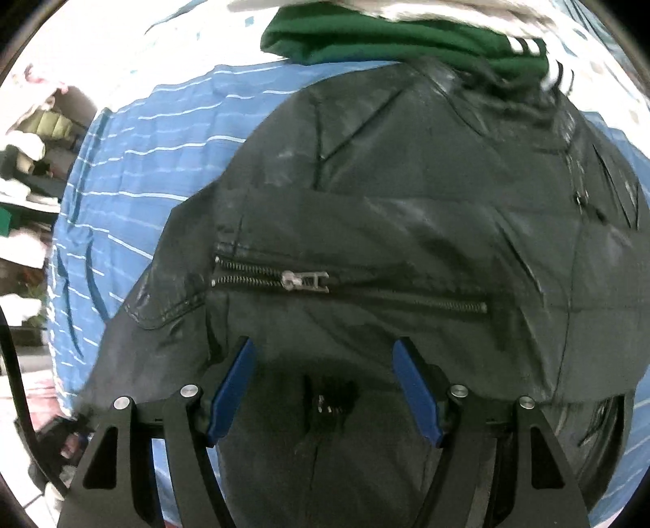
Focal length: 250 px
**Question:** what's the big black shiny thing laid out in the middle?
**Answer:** It's a black leather-look jacket.

**Question:** Which has the lower depth value, the spot at pixel [270, 201] or the spot at pixel [429, 367]?
**Answer:** spot at pixel [429, 367]

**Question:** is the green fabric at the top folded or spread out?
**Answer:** folded

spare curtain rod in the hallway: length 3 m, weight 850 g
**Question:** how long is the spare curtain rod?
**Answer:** 3 m

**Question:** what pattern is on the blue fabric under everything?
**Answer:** thin broken white lines

